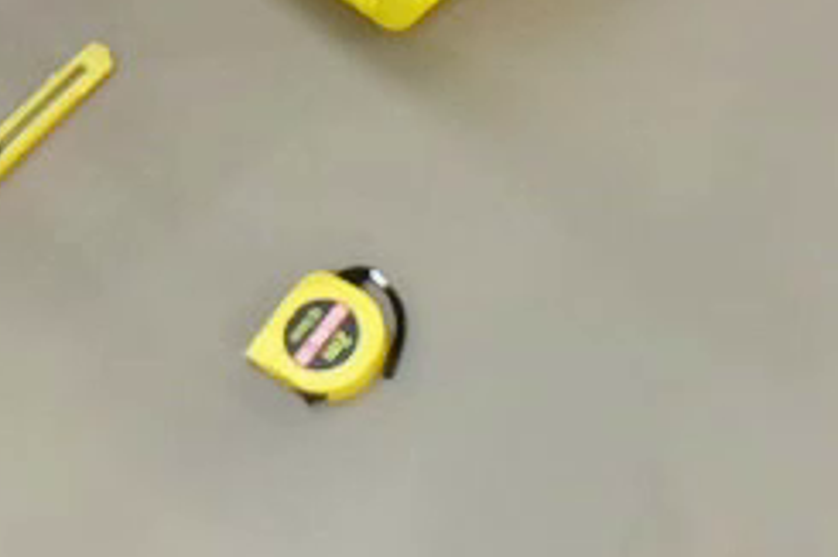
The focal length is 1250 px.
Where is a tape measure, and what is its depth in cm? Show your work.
Position in the image: (336, 336)
Opposite edges: (295, 389), (385, 277)
Apparent size = √((385 − 295)² + (389 − 277)²) = 144 px
True size ≈ 7.4 cm
Depth = focal length × true size / apparent size = 1250 × 7.4 / 144 = 64.2 cm
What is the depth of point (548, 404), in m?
0.61
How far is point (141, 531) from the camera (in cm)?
60.0
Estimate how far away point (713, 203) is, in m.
0.65
